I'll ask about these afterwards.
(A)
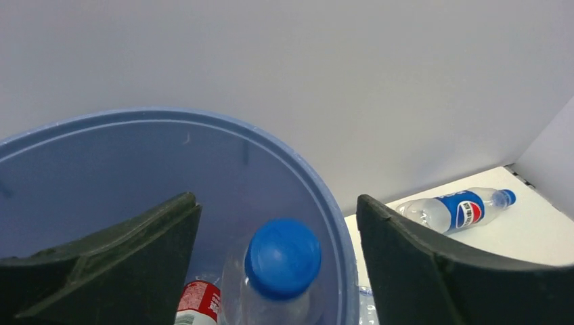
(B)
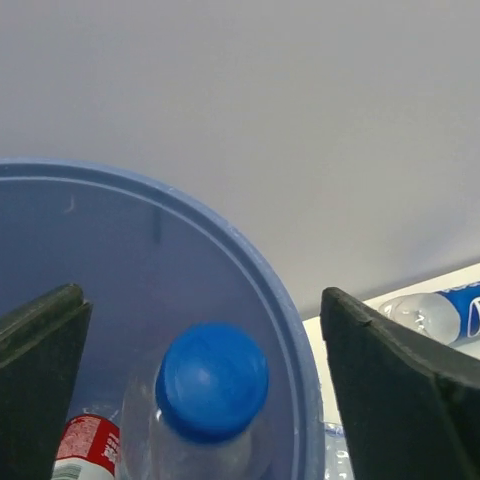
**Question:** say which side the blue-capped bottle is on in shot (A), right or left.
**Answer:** right

